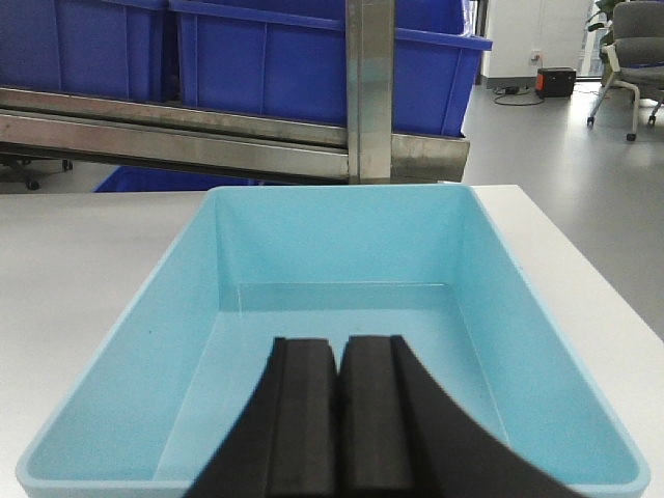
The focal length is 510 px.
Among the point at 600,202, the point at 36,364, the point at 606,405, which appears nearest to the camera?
the point at 606,405

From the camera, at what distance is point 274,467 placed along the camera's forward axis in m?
0.072

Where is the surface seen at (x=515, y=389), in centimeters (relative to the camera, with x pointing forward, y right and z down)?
(32.8, 11.6, 9.9)

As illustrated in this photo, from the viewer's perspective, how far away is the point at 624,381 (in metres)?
0.386

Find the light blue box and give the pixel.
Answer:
(343,243)

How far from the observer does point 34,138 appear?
715 millimetres

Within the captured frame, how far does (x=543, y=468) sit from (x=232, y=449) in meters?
0.270

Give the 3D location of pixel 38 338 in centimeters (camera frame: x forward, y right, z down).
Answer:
(44.2, -25.0, 9.0)

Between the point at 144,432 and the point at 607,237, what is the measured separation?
231.7 cm

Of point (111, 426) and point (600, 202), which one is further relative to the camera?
point (600, 202)

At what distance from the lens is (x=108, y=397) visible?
263 millimetres

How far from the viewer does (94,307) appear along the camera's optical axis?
483 millimetres

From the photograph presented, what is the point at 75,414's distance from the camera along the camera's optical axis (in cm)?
23.2

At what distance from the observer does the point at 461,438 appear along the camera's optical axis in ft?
0.247

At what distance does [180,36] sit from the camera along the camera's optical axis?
783 millimetres

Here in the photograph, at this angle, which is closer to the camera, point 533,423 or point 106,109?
point 533,423

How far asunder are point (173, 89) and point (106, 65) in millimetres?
119

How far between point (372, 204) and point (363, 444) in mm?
401
